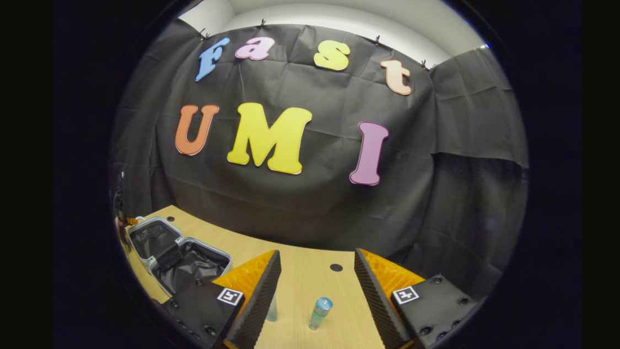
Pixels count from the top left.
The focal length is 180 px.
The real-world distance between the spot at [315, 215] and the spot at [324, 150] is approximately 32 cm.
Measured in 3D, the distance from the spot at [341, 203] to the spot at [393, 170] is 31 cm.
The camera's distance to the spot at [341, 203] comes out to 75 cm.
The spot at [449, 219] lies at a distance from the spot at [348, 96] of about 87 cm.
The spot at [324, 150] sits 71 cm from the camera.
